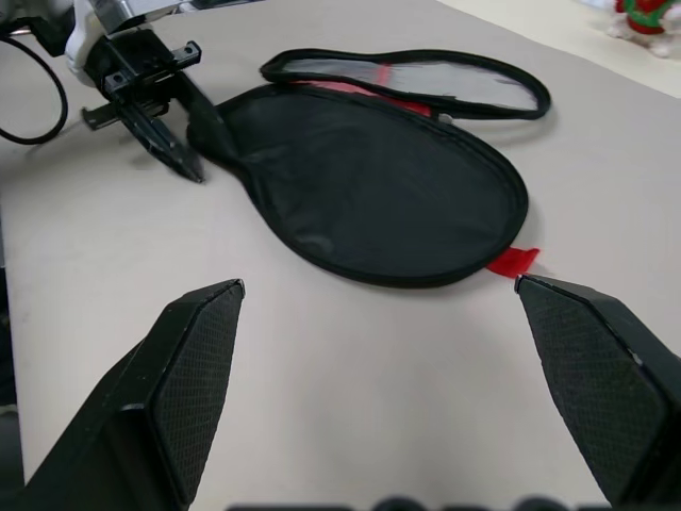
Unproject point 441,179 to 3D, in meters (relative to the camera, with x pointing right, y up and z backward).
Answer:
(0.078, 0.057, -0.312)

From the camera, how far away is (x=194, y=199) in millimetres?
301

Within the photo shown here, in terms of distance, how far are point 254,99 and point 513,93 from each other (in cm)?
26.0

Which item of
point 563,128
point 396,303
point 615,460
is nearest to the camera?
point 615,460

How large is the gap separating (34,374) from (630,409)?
254 millimetres

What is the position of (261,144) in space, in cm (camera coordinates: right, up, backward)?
(-6.2, 9.1, -34.3)

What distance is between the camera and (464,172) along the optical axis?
31.7 cm

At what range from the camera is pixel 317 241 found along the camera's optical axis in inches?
10.67

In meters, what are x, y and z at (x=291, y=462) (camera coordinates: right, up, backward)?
(-0.019, -0.087, -0.174)

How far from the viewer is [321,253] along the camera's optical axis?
264mm

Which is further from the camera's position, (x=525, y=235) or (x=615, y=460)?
(x=525, y=235)

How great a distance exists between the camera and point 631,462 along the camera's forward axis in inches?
2.53

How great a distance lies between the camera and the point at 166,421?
0.206ft

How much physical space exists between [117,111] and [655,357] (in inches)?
14.19

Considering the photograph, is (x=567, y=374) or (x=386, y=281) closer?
(x=567, y=374)

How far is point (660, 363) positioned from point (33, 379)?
25.8 cm

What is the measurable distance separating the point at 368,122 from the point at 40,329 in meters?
0.281

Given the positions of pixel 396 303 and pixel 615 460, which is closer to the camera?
pixel 615 460

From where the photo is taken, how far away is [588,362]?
0.075 m

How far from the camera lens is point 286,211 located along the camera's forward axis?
0.291 metres

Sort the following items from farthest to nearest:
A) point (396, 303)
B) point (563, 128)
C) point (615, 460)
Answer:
point (563, 128) > point (396, 303) > point (615, 460)

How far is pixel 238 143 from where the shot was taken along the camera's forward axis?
342mm

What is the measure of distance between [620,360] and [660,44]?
2.101ft
